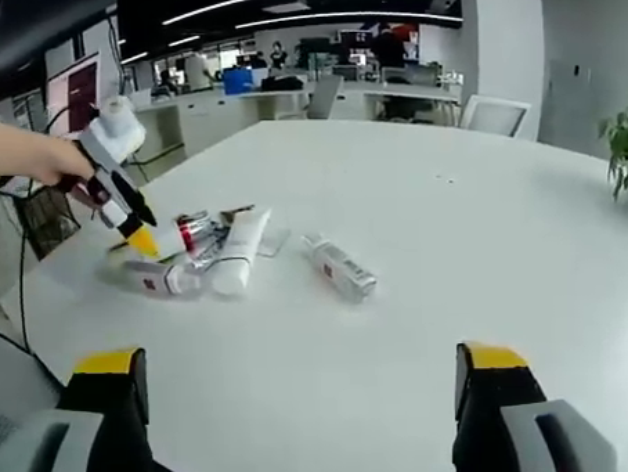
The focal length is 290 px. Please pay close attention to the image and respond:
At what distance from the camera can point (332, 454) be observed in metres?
0.17

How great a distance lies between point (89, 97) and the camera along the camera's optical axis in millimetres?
502

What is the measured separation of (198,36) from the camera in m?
4.68

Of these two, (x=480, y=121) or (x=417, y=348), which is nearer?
(x=417, y=348)

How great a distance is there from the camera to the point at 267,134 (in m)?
0.99

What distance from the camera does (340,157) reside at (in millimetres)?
726

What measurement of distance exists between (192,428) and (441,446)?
199 mm

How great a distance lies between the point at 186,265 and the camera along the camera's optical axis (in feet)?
1.23

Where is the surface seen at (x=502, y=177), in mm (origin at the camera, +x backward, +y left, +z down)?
(-585, -454, -132)

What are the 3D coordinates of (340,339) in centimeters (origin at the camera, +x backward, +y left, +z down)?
(-27.1, -2.7, 10.1)

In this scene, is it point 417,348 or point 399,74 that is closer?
point 417,348

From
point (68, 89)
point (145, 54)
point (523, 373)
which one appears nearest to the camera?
point (523, 373)

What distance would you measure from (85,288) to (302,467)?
379 mm

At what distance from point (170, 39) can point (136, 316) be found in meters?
6.35

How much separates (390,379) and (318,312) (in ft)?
0.35

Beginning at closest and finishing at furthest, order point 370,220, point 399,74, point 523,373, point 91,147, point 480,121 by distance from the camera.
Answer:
point 523,373
point 91,147
point 370,220
point 480,121
point 399,74

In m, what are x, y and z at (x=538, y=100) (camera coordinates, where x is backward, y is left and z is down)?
(-2.017, -2.255, -1.290)

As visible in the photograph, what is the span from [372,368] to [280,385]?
8.3cm

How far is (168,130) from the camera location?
3.38 metres

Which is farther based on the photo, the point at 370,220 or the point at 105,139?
the point at 370,220

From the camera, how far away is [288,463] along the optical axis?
0.17m

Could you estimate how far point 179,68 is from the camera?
4.39 metres

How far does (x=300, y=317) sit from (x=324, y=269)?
0.230 feet
